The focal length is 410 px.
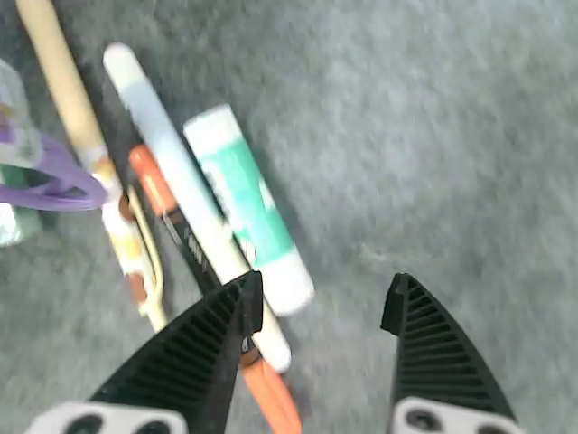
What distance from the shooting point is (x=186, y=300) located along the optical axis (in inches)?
7.18

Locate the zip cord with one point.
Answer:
(85, 186)

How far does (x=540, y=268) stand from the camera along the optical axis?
19.9cm

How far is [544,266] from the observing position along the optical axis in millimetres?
199

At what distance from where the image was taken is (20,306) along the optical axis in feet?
0.574

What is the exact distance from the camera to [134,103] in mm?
161

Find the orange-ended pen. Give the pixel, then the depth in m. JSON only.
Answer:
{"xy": [149, 180], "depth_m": 0.167}

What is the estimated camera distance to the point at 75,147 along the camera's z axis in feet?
0.531

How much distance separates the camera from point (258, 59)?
0.562 feet

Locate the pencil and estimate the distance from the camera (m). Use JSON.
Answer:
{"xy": [59, 72], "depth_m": 0.158}

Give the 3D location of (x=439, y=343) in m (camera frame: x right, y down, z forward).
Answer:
(0.034, 0.030, 0.097)

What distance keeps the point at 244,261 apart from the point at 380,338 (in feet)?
0.247

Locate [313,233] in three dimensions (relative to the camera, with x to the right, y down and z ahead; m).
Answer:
(0.007, 0.007, 0.184)

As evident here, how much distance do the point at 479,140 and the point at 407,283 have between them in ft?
0.319

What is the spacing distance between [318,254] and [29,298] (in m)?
0.126

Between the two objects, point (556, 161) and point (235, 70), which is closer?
point (235, 70)

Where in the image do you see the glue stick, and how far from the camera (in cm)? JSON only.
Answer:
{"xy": [249, 217], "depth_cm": 16.5}

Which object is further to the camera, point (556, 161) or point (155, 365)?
point (556, 161)

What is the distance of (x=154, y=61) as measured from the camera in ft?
0.548

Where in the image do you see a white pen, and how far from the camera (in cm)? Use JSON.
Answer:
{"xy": [172, 155], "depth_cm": 16.5}

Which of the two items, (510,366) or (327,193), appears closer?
(327,193)

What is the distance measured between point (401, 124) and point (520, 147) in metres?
0.058
